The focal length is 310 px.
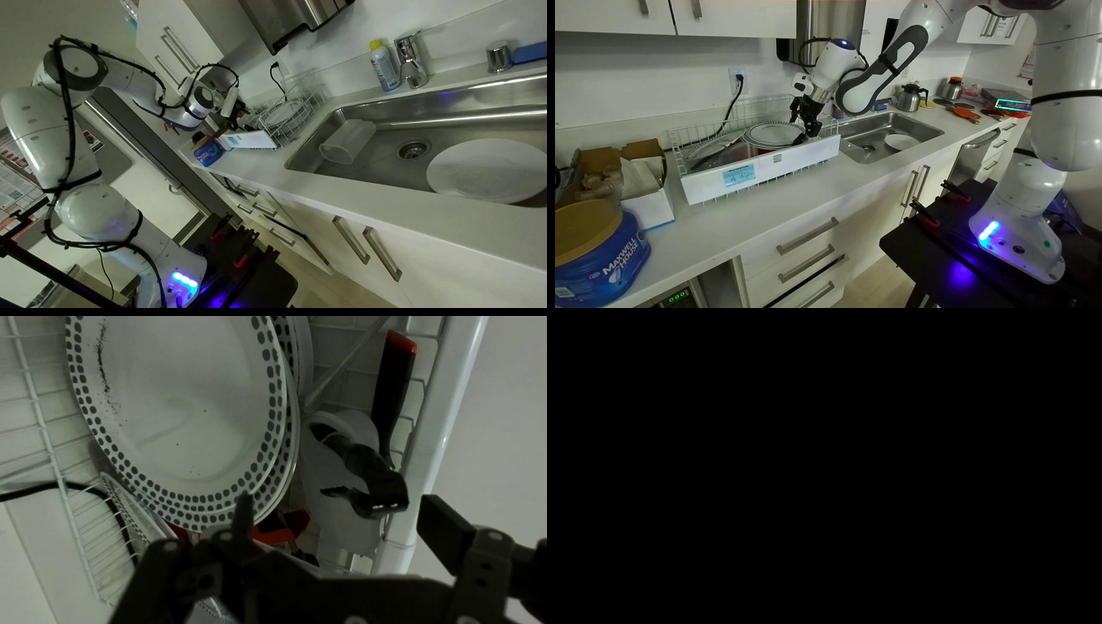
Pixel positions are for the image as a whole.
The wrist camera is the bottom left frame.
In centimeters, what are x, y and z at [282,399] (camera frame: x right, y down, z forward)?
(0.5, -5.5, 24.2)

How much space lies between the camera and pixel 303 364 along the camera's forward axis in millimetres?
264

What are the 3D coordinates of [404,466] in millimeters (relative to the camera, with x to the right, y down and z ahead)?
(73, -3, 178)

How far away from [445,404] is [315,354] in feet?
0.54

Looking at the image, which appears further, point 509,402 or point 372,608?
point 509,402

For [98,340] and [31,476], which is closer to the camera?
[98,340]

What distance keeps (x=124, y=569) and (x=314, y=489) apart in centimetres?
45.4

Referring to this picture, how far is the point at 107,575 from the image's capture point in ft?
1.85

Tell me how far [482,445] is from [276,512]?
205mm

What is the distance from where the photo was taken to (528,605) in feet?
0.38

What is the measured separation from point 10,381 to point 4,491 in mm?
132

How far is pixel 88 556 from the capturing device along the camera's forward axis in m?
0.52

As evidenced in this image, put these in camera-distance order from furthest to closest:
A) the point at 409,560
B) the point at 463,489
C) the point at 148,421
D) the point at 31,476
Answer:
the point at 31,476
the point at 148,421
the point at 463,489
the point at 409,560

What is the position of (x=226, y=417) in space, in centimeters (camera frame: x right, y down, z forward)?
(-4.5, -4.9, 28.4)

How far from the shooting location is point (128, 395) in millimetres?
330

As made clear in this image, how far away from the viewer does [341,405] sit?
0.30m

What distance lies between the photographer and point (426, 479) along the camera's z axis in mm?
174

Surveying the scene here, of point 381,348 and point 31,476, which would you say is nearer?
point 381,348

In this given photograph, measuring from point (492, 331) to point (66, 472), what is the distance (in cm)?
51.4

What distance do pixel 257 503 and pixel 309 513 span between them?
85mm

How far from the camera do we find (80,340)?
31.8cm

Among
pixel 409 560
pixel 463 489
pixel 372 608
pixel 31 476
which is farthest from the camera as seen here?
pixel 31 476

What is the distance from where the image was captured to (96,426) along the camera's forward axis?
1.177ft
